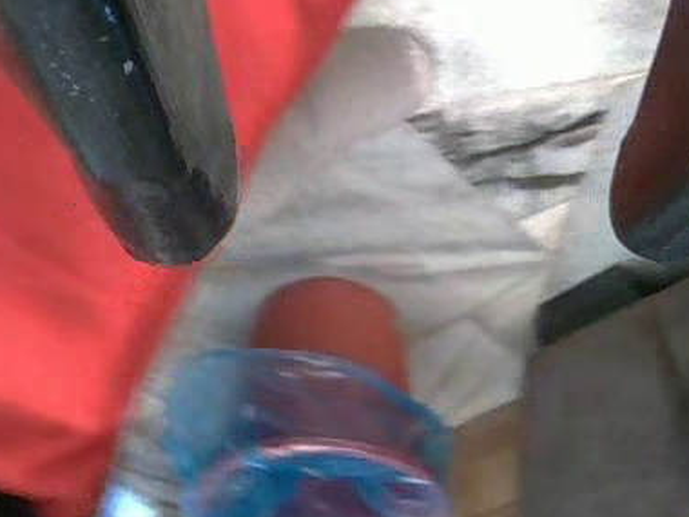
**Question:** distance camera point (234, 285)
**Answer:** Maybe 90.7 centimetres.

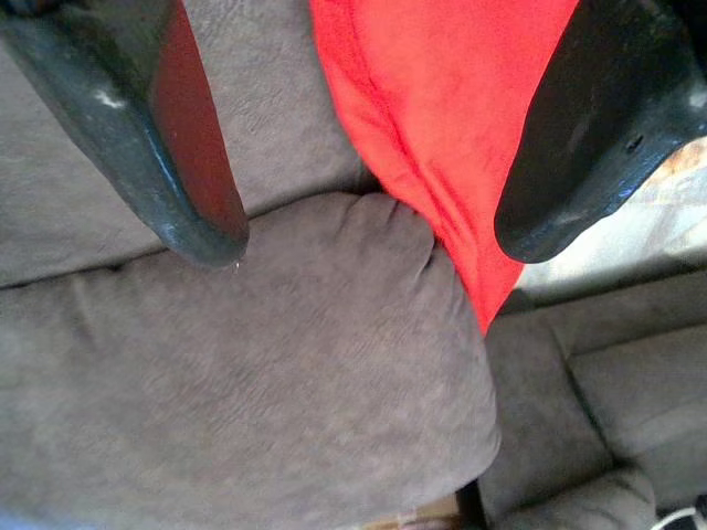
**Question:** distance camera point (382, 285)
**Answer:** Maybe 25.4 centimetres.

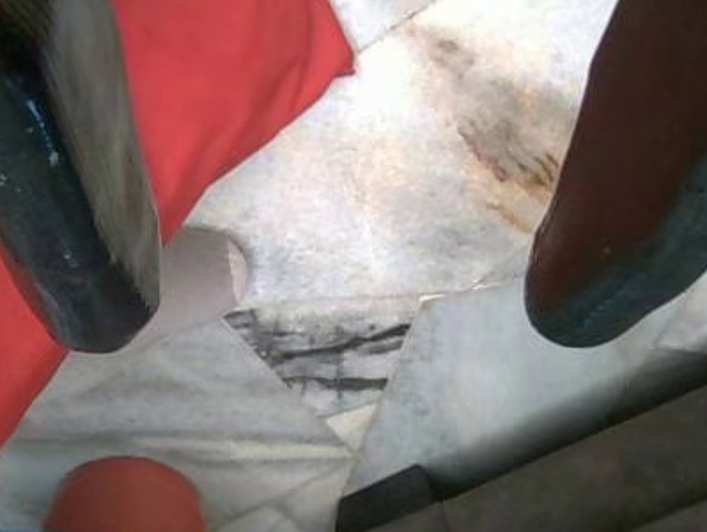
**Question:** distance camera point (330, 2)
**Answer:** Maybe 58.7 centimetres.

